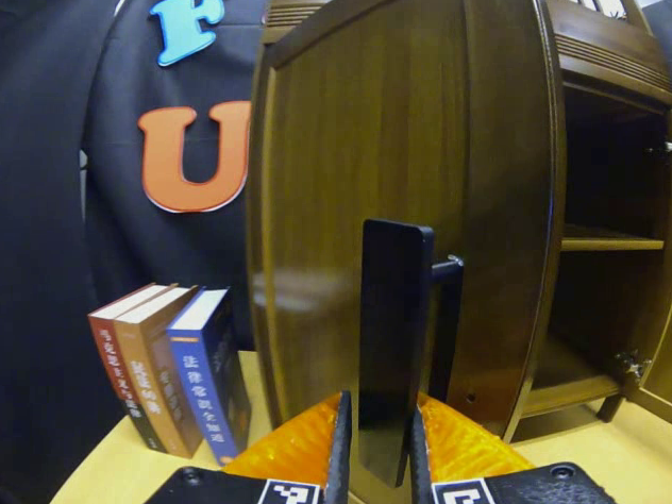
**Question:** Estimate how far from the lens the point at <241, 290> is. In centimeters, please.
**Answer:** 77.9

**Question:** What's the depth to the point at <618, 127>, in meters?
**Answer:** 0.366

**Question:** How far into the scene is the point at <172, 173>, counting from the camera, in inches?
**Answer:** 28.6

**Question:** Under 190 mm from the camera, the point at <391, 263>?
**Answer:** yes

